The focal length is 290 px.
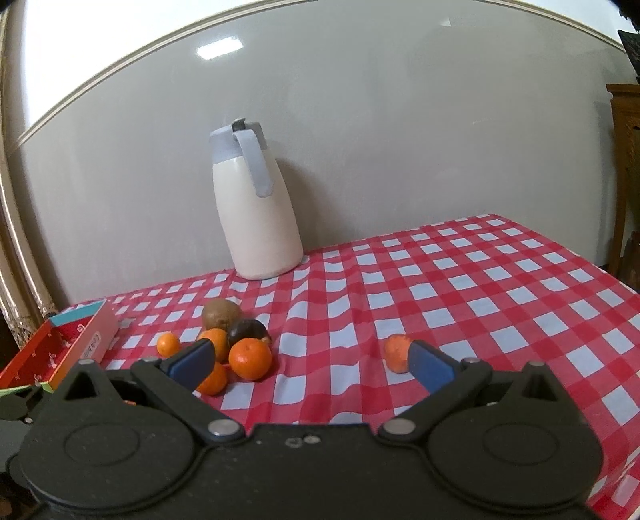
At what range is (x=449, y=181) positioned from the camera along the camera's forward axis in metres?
0.552

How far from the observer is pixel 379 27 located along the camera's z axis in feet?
1.424

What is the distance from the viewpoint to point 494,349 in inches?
8.84

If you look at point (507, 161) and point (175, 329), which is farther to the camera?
point (507, 161)

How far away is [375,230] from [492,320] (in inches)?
14.28

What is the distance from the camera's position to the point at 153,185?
1.842 ft

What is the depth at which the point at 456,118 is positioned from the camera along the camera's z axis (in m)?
0.502

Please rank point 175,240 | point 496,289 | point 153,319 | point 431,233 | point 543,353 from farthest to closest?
point 175,240
point 431,233
point 153,319
point 496,289
point 543,353

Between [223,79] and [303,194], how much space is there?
0.293 metres

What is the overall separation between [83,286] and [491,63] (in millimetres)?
1166

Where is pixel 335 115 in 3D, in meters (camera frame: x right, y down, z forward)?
(0.043, -0.296, 0.512)

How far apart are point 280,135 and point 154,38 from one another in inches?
15.58

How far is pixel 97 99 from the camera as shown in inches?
18.77

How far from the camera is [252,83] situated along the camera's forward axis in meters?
0.486

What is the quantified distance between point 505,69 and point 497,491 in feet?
2.470

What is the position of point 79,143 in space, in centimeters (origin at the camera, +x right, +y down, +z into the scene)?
(-57.3, -31.5, 51.3)

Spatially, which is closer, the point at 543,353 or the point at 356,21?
the point at 543,353

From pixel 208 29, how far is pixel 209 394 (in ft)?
2.140

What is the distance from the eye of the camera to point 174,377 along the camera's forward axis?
91 millimetres

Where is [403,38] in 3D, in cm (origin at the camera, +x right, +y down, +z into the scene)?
(18.3, -46.7, 44.1)

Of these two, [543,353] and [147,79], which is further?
[147,79]

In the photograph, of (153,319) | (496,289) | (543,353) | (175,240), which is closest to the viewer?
(543,353)

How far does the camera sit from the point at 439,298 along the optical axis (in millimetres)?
326
